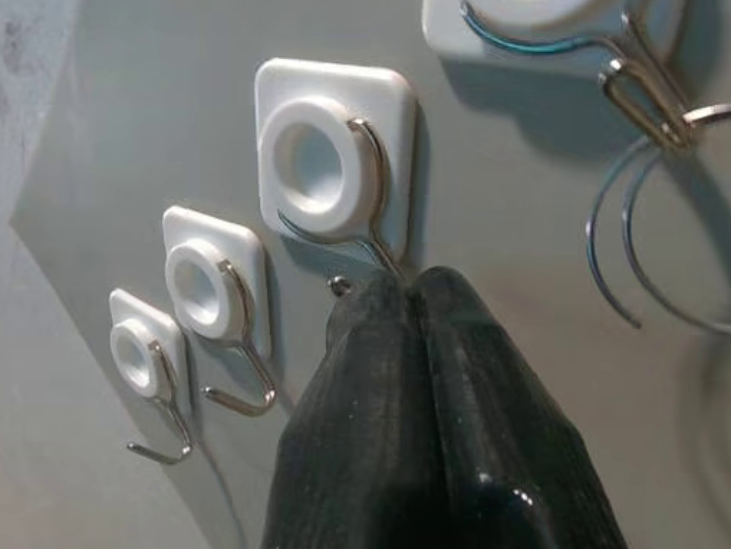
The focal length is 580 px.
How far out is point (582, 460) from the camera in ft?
0.197

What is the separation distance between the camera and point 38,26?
0.177 m

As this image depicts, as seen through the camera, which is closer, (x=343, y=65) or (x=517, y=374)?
(x=517, y=374)

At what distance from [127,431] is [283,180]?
0.521ft

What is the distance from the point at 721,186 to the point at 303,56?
7.9 cm

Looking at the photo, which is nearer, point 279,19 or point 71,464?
point 279,19

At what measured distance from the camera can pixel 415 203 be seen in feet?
0.368

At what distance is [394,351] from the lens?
7.0cm

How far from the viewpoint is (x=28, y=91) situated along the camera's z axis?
0.637 feet

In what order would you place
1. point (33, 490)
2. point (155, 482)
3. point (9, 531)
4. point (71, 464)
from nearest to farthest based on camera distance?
point (155, 482) < point (71, 464) < point (33, 490) < point (9, 531)

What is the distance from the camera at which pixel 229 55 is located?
0.419 ft

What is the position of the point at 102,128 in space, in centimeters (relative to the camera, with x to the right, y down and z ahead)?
(-7.8, -4.3, 17.1)

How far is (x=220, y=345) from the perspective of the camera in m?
0.168

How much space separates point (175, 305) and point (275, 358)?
1.41 inches

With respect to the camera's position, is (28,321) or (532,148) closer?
(532,148)

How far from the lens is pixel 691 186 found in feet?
0.261

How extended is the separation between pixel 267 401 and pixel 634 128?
12.0 cm

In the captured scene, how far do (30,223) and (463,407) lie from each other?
8.53 inches

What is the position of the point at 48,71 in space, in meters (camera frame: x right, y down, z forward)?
(-0.100, -0.064, 0.181)

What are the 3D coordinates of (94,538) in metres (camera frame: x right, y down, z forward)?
(-0.142, 0.138, 0.307)

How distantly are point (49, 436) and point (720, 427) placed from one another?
1.005ft

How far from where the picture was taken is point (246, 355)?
16.4cm

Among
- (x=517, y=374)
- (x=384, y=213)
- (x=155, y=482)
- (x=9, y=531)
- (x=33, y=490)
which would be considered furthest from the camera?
(x=9, y=531)
